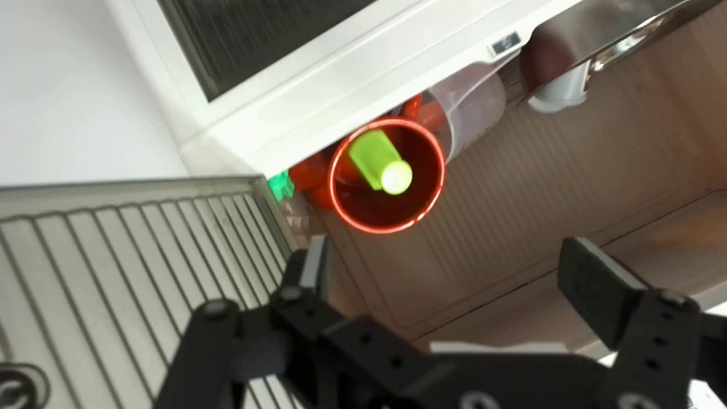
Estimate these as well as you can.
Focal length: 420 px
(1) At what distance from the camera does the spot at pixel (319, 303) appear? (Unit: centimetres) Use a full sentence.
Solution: The spot at pixel (319, 303) sits 11.1 centimeters from the camera.
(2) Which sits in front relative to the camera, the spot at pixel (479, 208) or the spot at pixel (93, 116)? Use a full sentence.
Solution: Of the spot at pixel (479, 208) and the spot at pixel (93, 116), the one in front from the camera's view is the spot at pixel (93, 116).
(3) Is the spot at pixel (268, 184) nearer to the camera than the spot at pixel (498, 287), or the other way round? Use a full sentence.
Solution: Between the spot at pixel (498, 287) and the spot at pixel (268, 184), the lens is nearest to the spot at pixel (268, 184).
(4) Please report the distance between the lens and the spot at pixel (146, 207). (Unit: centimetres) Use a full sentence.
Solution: In this image, the depth of the spot at pixel (146, 207) is roughly 19.3 centimeters.
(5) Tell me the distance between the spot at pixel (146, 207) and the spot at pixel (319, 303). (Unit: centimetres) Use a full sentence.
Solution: The 3D distance between the spot at pixel (146, 207) and the spot at pixel (319, 303) comes to 12.3 centimeters.
